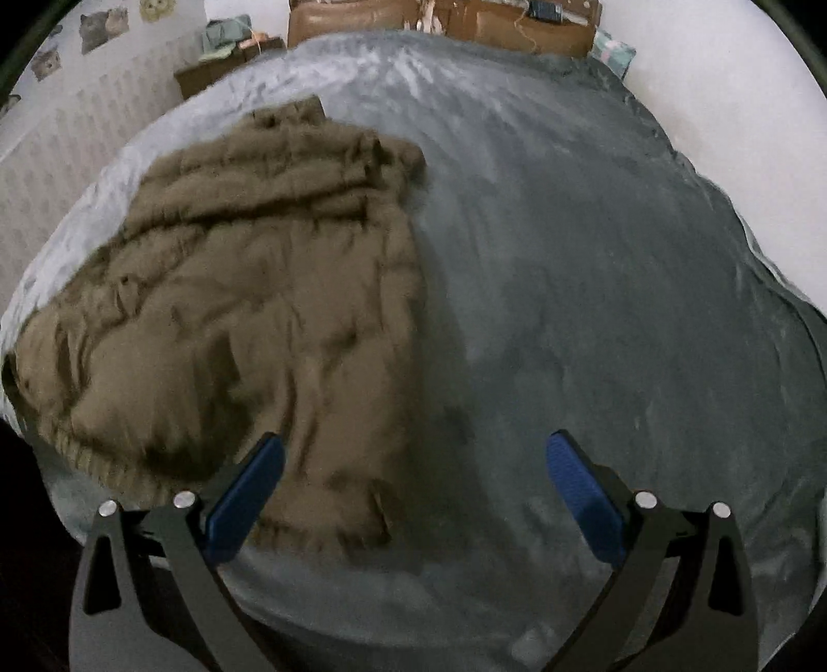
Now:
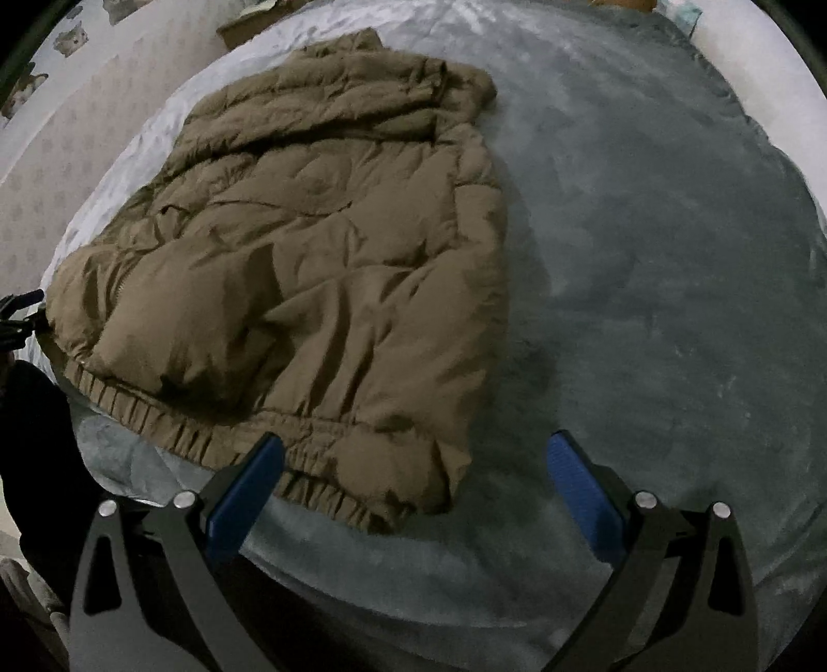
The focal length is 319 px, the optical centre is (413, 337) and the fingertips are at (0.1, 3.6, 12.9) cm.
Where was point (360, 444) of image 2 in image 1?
[312, 495]
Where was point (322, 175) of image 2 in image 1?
[266, 255]
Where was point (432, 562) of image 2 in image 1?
[386, 591]
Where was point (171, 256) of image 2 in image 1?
[141, 335]
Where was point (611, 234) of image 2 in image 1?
[525, 299]
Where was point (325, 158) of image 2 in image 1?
[268, 237]
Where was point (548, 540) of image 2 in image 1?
[485, 567]
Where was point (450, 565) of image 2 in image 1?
[401, 592]
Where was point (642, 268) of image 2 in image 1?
[555, 325]
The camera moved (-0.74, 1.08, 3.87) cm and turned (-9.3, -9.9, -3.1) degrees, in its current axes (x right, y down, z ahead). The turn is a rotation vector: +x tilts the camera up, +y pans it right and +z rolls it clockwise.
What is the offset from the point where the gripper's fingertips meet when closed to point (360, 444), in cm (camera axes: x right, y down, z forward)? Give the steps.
Same point in image 1: (312, 495)
Lens distortion: too large to triangulate
Depth by eye ≈ 13.5 cm
Right of the camera ≈ -2.4 cm
Down from the camera ≈ 4.7 cm
Offset = (right, down, depth) − fingertips = (-2.4, 4.7, 13.5) − (0.1, 3.6, 12.9) = (-2.5, 1.1, 0.6) cm
Would the fingertips close on that exact spot? maybe
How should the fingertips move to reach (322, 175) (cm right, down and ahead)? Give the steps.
Same point in image 1: (266, 255)
Lens distortion: too large to triangulate
Depth by eye ≈ 23.6 cm
Right of the camera ≈ -7.7 cm
Down from the camera ≈ -13.7 cm
Offset = (right, down, depth) − fingertips = (-7.7, -13.7, 23.6) − (0.1, 3.6, 12.9) = (-7.8, -17.3, 10.7) cm
Would the fingertips close on that exact spot? no
